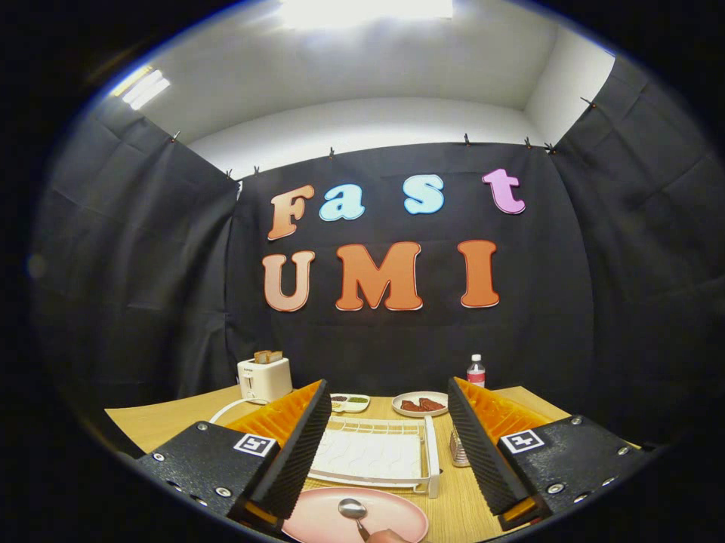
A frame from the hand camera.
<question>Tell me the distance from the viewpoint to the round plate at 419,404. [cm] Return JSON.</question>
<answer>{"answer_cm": 69.3}</answer>
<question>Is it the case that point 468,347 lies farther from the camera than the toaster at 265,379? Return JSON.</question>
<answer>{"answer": true}</answer>
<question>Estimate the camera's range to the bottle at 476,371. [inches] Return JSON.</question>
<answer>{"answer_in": 26.1}</answer>
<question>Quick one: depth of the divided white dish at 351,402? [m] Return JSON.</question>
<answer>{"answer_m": 0.732}</answer>
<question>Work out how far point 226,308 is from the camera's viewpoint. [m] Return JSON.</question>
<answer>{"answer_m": 1.085}</answer>
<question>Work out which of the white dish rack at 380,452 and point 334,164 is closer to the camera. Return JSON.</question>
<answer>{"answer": "white dish rack at 380,452"}</answer>
